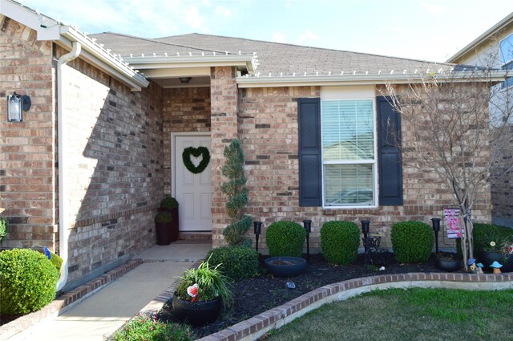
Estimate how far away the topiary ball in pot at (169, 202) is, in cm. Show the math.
Edge pixels: (160, 203), (178, 203)
True size ≈ 37.8 cm
Size in pixels = 178 - 160 = 18 px
Focal length ≈ 360 px
Distance = focal length * true size / size in pixels = 360 * 37.8 / 18 = 756.0 cm
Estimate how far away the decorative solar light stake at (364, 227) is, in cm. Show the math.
Edge pixels: (365, 219), (365, 238)
True size ≈ 30.6 cm
Size in pixels = 238 - 219 = 19 px
Distance = focal length * true size / size in pixels = 360 * 30.6 / 19 = 579.8 cm
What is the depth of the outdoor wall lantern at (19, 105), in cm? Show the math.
Edge pixels: (14, 91), (15, 122)
True size ≈ 36.4 cm
Size in pixels = sqrt((15 - 14)^2 + (122 - 91)^2) = 31 px
Distance = focal length * true size / size in pixels = 360 * 36.4 / 31 = 422.7 cm
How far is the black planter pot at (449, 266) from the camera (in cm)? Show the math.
Edge pixels: (435, 264), (461, 266)
True size ≈ 35.3 cm
Size in pixels = sqrt((461 - 435)^2 + (266 - 264)^2) = 26 px
Distance = focal length * true size / size in pixels = 360 * 35.3 / 26 = 488.8 cm
